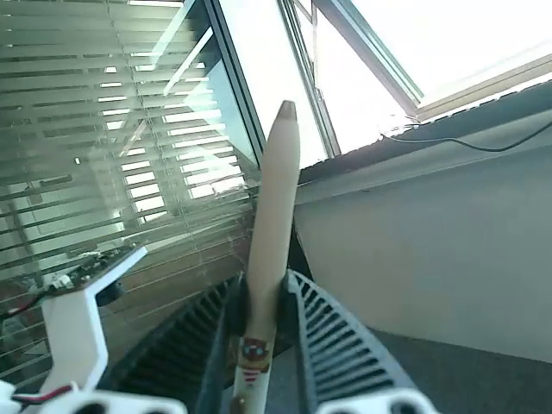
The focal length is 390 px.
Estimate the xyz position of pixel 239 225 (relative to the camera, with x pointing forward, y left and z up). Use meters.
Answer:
(0.724, 0.088, -0.034)

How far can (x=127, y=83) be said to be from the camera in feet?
2.20

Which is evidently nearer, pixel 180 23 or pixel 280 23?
pixel 180 23

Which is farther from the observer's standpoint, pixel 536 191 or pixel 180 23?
pixel 180 23

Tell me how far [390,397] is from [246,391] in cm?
6.3

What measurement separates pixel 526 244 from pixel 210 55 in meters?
0.62

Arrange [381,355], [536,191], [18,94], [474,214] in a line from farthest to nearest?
[18,94] > [474,214] > [536,191] > [381,355]

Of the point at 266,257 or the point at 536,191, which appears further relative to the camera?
the point at 536,191

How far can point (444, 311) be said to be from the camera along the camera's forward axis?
527mm

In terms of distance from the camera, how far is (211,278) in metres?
0.69

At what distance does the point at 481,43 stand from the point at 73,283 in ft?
2.74

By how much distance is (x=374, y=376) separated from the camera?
0.08m

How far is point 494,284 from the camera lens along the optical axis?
1.496ft

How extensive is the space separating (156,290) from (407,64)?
719mm

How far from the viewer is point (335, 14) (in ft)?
2.83

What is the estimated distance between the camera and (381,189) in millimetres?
544

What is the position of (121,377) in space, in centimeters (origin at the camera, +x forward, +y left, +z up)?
(7.9, 3.4, -3.4)

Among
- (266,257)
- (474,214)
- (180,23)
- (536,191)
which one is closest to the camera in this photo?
(266,257)

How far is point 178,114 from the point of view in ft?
2.32

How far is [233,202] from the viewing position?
0.73 m

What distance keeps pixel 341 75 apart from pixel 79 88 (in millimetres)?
533

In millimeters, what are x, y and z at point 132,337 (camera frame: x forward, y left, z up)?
(612, 241, -204)

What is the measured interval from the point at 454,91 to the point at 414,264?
0.48 m
